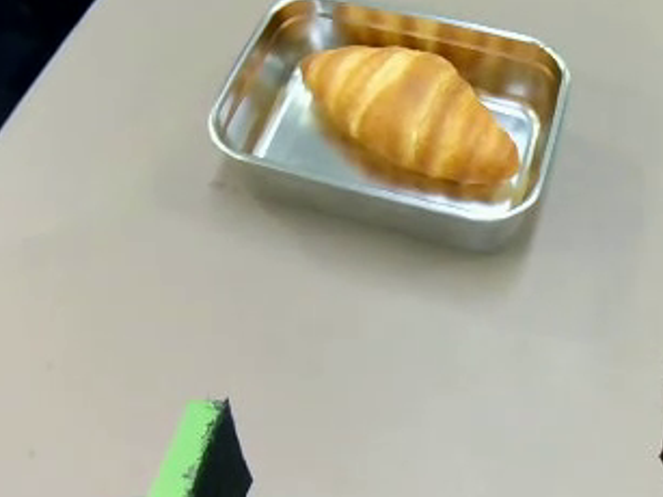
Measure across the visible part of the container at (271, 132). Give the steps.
Actual size: about 12.9 cm
Edge pixels: (361, 220), (412, 14)
Apparent size = sqrt((412 - 361)^2 + (220 - 14)^2) = 212 px
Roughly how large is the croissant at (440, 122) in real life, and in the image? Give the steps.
Actual size: about 14.0 cm
Edge pixels: (310, 57), (517, 160)
Apparent size = sqrt((517 - 310)^2 + (160 - 57)^2) = 231 px
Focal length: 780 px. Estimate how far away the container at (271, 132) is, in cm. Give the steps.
Depth = focal length * actual size / apparent size = 780 * 12.9 / 212 = 47.5 cm
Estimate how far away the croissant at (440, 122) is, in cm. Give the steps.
Depth = focal length * actual size / apparent size = 780 * 14.0 / 231 = 47.3 cm
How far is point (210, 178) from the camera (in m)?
0.461
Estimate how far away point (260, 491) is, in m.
0.362
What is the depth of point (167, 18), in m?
0.533
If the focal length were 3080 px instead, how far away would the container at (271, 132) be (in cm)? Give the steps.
Depth = focal length * actual size / apparent size = 3080 * 12.9 / 212 = 187.4 cm
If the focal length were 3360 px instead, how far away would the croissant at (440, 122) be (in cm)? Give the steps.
Depth = focal length * actual size / apparent size = 3360 * 14.0 / 231 = 203.6 cm
